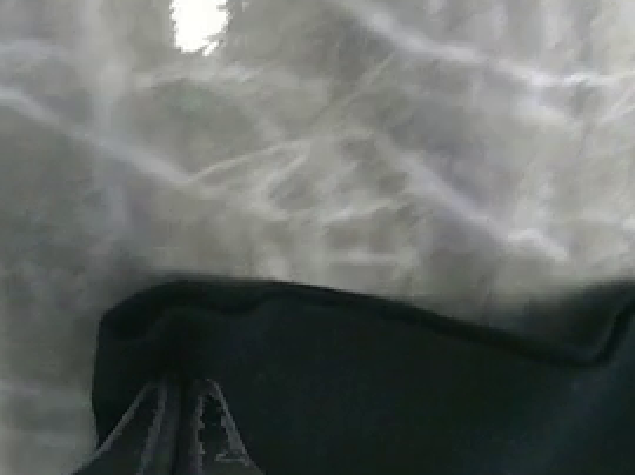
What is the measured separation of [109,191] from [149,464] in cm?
4.9

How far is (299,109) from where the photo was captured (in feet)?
0.463

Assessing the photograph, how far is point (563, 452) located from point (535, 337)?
0.024 meters

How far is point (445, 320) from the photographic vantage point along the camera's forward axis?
0.520ft

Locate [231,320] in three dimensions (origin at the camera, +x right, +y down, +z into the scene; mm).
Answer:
(-14, 13, 145)

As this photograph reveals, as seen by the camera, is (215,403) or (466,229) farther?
(466,229)

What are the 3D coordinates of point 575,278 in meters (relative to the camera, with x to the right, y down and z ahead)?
(0.044, 0.007, 0.165)

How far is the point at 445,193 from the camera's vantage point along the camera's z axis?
15.3 centimetres

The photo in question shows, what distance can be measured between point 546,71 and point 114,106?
0.224ft

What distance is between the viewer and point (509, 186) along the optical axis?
156 millimetres

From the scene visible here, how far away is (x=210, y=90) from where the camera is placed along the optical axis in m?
0.136

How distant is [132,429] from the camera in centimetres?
11.4

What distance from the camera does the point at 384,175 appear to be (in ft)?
0.487

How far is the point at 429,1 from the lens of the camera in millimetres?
142

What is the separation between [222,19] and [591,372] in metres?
0.090

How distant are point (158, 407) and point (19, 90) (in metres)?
0.049

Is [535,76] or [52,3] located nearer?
[52,3]

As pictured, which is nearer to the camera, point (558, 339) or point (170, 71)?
point (170, 71)

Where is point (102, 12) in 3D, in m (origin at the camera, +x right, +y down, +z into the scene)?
(-0.030, -0.031, 0.128)

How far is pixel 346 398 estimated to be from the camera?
15.7 cm

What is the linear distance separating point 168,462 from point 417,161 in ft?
0.222
